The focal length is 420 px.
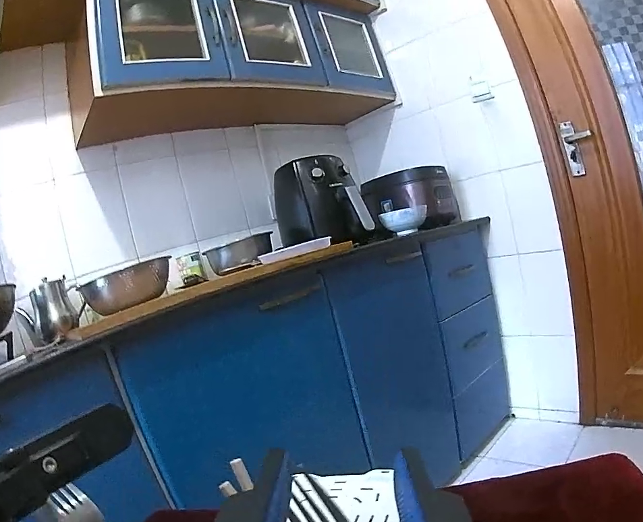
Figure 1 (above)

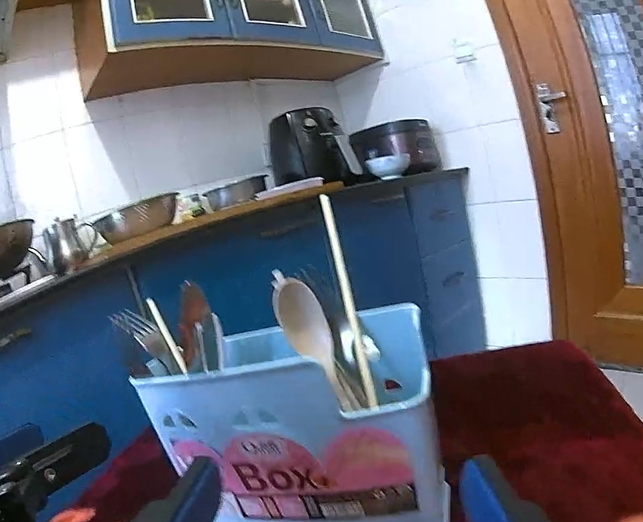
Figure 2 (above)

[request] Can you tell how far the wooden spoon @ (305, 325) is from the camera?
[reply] 0.8 feet
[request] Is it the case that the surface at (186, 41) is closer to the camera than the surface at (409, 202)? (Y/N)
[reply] Y
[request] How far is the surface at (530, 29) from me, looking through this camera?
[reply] 3.8 feet
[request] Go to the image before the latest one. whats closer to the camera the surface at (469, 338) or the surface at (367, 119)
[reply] the surface at (469, 338)
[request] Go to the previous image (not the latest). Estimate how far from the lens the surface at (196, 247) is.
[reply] 4.1 feet
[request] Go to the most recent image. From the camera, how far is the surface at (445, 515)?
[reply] 0.7 feet
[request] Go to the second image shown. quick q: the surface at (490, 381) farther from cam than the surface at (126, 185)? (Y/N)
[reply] N
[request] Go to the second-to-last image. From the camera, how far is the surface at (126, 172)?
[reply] 3.8 feet
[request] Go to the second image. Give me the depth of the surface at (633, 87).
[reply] 3.2 feet
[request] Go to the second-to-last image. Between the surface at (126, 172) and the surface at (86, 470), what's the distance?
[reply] 4.0 feet
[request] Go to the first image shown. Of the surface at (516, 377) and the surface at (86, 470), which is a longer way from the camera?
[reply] the surface at (516, 377)
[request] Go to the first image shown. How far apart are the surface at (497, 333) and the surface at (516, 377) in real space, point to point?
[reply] 0.7 feet
